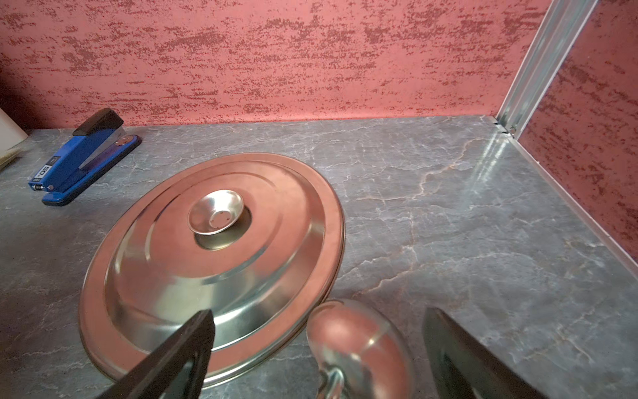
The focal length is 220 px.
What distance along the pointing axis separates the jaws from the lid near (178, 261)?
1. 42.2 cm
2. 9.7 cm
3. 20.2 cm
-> 2
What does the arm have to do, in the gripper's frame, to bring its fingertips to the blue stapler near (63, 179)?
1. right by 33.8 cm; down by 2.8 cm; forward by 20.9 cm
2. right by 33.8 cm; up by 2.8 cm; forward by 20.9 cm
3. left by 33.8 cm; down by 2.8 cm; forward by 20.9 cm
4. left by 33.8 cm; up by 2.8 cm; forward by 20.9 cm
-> 3
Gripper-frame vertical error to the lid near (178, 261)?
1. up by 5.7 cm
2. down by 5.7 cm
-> 2
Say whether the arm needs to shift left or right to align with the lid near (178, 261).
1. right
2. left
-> 2
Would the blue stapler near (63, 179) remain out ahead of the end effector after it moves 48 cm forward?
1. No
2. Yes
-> 1
